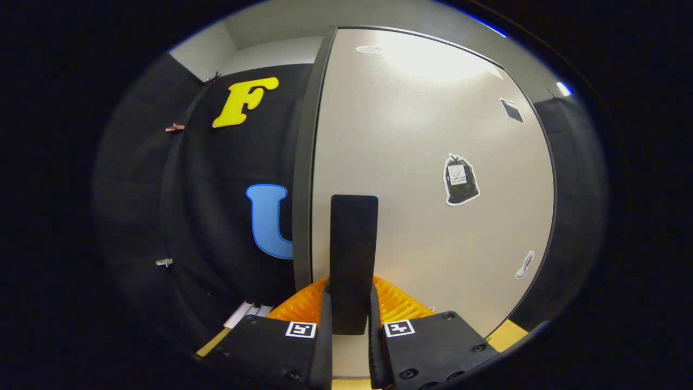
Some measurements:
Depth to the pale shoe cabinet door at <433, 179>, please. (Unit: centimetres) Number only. 16.2
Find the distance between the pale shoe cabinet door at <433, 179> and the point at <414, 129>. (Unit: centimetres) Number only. 6.4
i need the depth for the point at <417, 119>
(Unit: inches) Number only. 6.5
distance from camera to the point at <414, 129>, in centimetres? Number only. 16.4
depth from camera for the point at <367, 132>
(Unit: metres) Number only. 0.166
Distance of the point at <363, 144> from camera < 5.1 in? No
